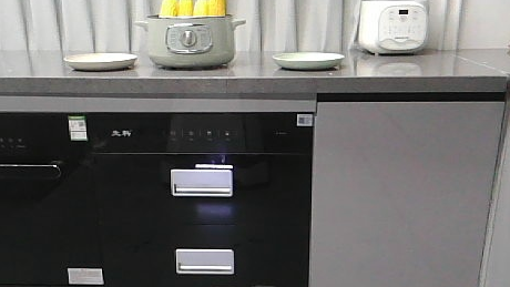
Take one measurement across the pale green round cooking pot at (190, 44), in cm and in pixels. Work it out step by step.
Real size ≈ 12.5 cm
Edges: (190, 17), (190, 67)
Apparent size = 67 − 17 = 50 px
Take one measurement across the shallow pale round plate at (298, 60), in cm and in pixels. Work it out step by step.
Real size ≈ 17.5 cm
Edges: (274, 60), (340, 60)
Apparent size = 340 − 274 = 66 px
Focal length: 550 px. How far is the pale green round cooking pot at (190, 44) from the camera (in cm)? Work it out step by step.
Depth = focal length × real size ÷ apparent size = 550 × 12.5 ÷ 50 = 137.5 cm
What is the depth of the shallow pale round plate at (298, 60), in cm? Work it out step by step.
Depth = focal length × real size ÷ apparent size = 550 × 17.5 ÷ 66 = 145.8 cm
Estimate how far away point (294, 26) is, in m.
1.905
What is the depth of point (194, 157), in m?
1.442
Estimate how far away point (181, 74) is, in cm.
140.9
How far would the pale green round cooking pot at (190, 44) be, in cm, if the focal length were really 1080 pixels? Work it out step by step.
Depth = focal length × real size ÷ apparent size = 1080 × 12.5 ÷ 50 = 270.0 cm
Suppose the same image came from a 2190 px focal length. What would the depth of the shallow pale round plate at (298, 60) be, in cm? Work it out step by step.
Depth = focal length × real size ÷ apparent size = 2190 × 17.5 ÷ 66 = 580.7 cm
